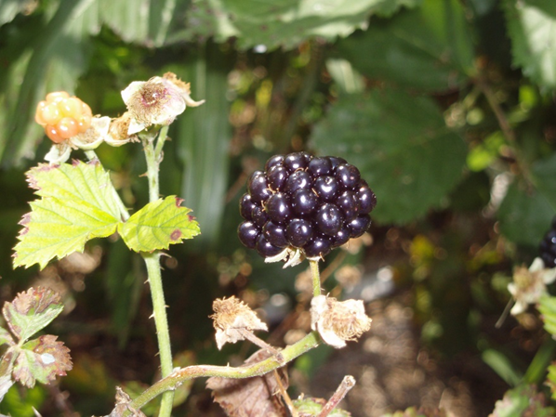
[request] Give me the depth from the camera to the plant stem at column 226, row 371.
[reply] It's about 4.7in away.
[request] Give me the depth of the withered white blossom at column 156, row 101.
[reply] It's about 5.3in away.
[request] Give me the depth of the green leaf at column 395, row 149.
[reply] It's about 9.7in away.
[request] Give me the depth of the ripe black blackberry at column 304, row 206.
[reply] It's about 5.0in away.
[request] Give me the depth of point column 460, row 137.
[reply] It's about 10.1in away.
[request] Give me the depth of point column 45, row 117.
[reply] It's about 5.4in away.
